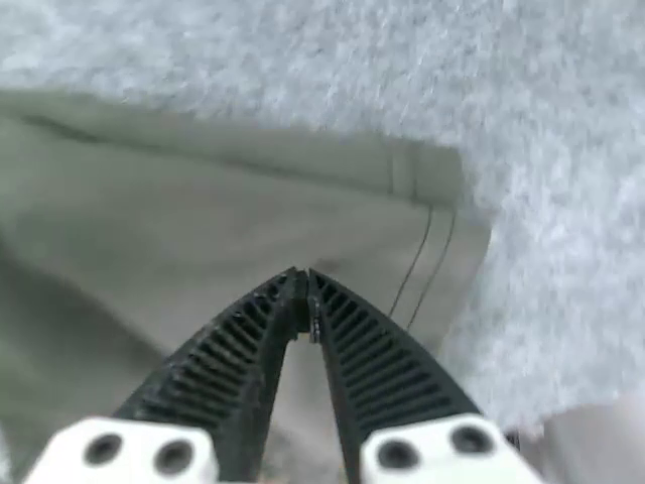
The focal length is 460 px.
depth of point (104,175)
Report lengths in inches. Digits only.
5.8
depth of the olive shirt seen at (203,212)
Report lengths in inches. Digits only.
5.9
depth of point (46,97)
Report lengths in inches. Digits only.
5.5
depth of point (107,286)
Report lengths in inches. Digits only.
6.4
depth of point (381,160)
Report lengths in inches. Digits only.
5.7
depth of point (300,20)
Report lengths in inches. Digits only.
5.3
